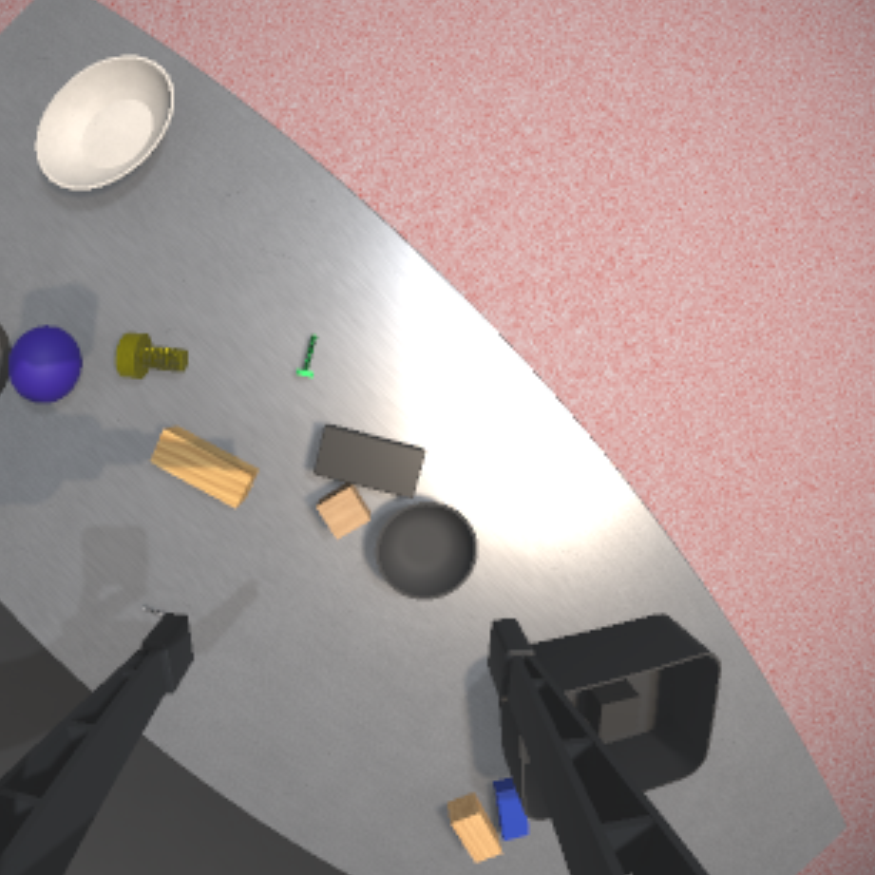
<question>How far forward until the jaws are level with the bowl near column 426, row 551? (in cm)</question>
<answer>About 30.3 centimeters.</answer>
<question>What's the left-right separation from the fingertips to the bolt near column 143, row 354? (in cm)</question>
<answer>It comes to 17.5 centimeters to the left.</answer>
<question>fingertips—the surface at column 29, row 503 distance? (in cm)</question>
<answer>Something like 44.3 centimeters.</answer>
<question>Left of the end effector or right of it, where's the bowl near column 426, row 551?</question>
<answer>Easy: right.</answer>
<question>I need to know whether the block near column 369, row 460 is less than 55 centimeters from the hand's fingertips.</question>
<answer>Yes.</answer>
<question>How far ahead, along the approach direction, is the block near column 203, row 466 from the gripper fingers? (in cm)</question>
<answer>27.4 centimeters along the approach axis.</answer>
